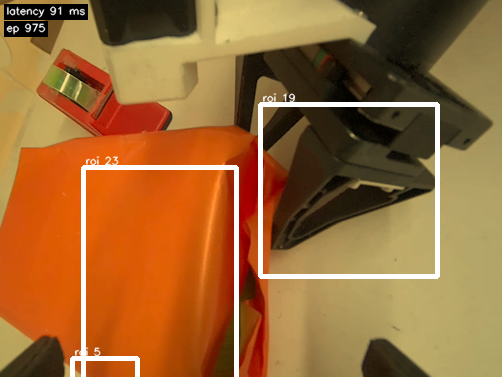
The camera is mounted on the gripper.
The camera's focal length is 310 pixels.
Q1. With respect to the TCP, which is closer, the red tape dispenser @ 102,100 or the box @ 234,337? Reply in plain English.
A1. For the red tape dispenser @ 102,100 versus the box @ 234,337, the item nearer the tool tip is the box.

